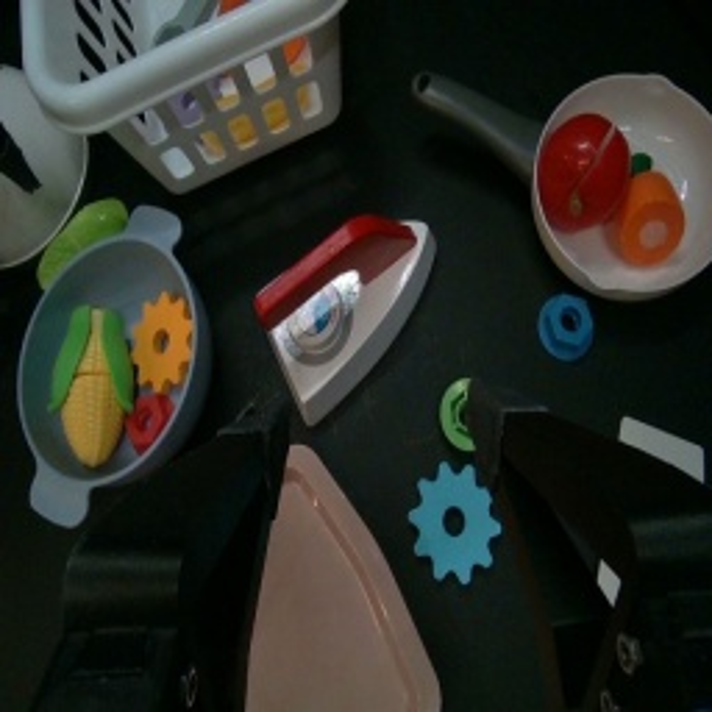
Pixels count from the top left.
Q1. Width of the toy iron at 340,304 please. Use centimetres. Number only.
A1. 8

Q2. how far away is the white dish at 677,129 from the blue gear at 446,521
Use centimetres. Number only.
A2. 23

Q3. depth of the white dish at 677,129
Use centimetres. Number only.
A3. 27

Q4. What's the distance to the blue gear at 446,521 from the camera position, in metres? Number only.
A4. 0.26

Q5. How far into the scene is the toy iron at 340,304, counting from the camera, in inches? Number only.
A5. 10

